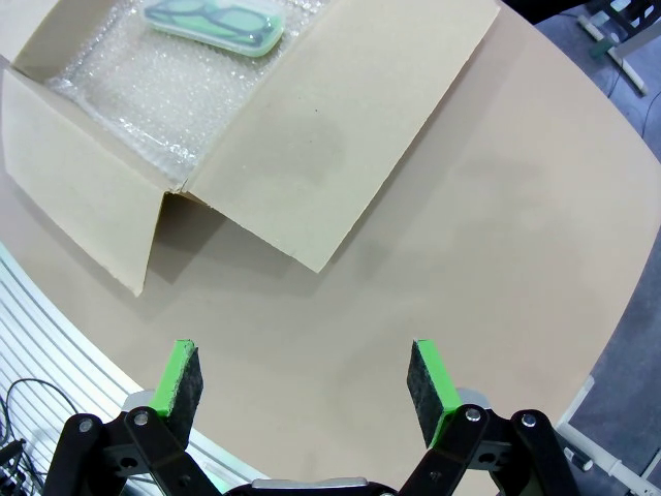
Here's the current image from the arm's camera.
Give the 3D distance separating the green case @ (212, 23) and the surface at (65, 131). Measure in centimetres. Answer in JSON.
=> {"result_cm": 17.7}
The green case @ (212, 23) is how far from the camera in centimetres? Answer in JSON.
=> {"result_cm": 30.7}
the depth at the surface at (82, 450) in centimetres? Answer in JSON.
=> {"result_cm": 7.0}
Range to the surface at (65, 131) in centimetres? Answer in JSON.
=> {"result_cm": 23.2}
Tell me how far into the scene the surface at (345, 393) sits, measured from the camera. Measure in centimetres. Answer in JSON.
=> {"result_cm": 35.3}
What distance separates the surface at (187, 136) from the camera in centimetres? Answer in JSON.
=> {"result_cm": 32.7}
